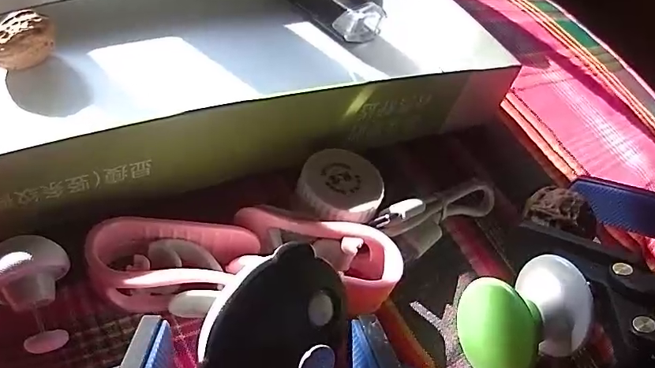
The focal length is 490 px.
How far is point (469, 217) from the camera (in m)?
0.171
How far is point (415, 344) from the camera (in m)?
0.136
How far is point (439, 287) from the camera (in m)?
0.150
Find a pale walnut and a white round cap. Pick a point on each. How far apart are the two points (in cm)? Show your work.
Pale walnut: at (22, 39), depth ≈ 16.6 cm
White round cap: at (342, 185), depth ≈ 14.7 cm
Gap in the image plane ≈ 13.1 cm
Depth gap = 16.6 − 14.7 = 1.9 cm
Straight-line distance = √(gap in the image plane² + depth gap²) = √(13.1² + 1.9²) = 13.2 cm
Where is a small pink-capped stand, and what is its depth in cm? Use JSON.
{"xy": [22, 280], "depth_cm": 11.1}
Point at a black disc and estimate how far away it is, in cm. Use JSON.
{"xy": [271, 339], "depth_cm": 10.5}
